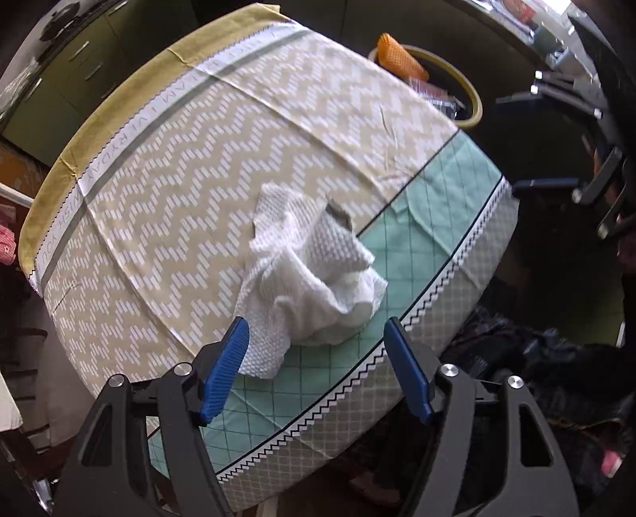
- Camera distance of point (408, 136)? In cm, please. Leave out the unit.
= 23.9
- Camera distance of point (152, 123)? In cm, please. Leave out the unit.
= 23.0
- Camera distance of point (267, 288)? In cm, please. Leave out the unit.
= 18.8
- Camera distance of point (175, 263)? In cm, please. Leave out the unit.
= 21.0
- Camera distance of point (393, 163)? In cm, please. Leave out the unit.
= 23.3
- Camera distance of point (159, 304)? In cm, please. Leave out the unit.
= 20.1
